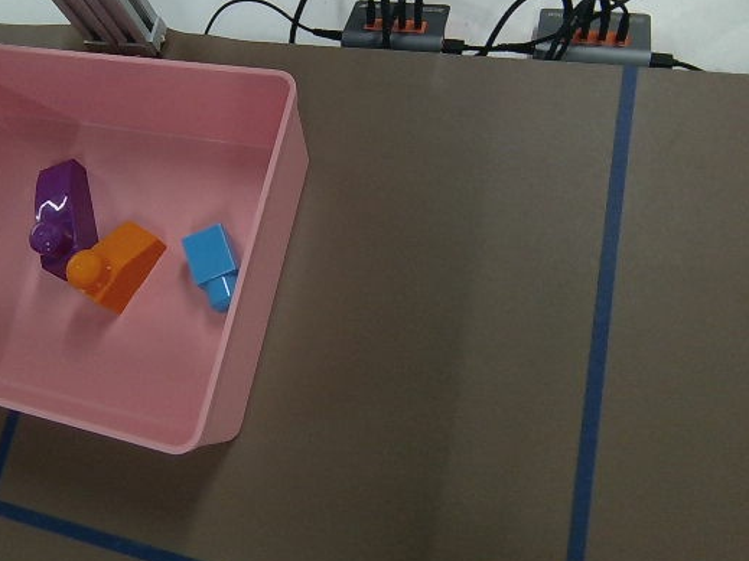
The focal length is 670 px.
### For my lab report, what is the width of the orange block at (108, 271)? No need to be exact. Reply in plain English.
I'd estimate 44 millimetres.

### I want to know how far the orange block at (108, 271) is from the camera. No need to be exact. Reply in plain English.
About 468 millimetres.

### depth of the purple block at (64, 231)
No need to be exact. Reply in plain English.
Depth: 476 millimetres.

